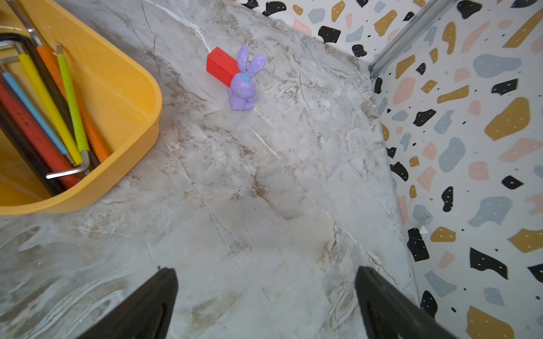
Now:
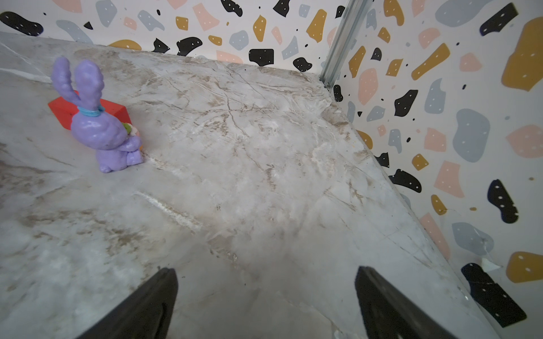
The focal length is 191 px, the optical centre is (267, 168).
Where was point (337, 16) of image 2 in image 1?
[404, 19]
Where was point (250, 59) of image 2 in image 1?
[319, 34]
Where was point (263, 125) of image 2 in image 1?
[320, 103]
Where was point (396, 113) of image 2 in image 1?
[414, 122]
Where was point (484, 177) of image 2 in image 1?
[445, 183]
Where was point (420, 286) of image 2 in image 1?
[382, 224]
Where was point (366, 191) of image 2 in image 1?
[372, 168]
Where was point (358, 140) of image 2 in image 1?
[379, 133]
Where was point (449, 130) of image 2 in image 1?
[441, 147]
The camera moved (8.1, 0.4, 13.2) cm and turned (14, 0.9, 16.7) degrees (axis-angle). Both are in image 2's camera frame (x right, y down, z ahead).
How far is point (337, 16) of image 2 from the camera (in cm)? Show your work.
Same point in image 1: (404, 19)
Lens distortion: small, but non-square pixels can throw off triangulation
Estimated depth: about 37.7 cm
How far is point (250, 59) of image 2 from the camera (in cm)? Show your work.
Same point in image 1: (319, 34)
Lens distortion: small, but non-square pixels can throw off triangulation
Estimated depth: about 40.5 cm
